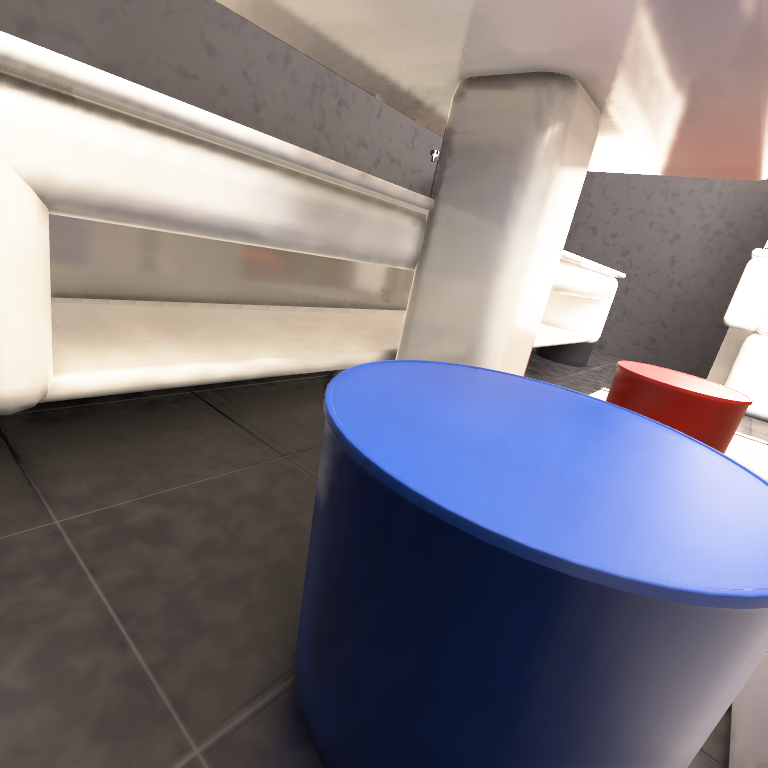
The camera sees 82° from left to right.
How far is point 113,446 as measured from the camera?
0.843 metres

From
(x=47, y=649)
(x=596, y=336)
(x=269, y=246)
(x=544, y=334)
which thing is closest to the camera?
(x=47, y=649)

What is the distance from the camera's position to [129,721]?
0.410 m

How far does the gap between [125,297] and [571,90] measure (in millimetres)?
1025

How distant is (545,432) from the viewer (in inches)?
17.35

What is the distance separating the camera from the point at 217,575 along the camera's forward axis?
595 millimetres

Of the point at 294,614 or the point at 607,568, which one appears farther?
the point at 294,614

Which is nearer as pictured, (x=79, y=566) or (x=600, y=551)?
(x=600, y=551)

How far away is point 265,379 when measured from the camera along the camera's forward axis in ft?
4.491

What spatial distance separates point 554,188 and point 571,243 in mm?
3138

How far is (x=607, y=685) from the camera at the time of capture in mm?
266

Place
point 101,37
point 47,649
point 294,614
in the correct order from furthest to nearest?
1. point 101,37
2. point 294,614
3. point 47,649

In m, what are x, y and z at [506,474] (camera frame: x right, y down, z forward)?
(0.092, 0.068, 0.332)

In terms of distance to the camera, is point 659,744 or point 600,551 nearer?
point 600,551

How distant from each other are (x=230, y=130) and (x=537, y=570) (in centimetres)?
60.7

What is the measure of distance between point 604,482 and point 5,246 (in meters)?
0.612

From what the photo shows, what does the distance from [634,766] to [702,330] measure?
3.569 meters

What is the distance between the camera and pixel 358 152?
5.532 ft

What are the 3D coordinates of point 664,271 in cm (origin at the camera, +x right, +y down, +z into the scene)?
(205.6, -82.5, 322.7)

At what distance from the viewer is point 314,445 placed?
3.323ft

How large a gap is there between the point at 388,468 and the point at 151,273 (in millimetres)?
1007

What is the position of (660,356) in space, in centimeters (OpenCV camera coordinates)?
(207.2, -20.6, 329.9)

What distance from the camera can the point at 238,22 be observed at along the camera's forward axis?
1.222 meters
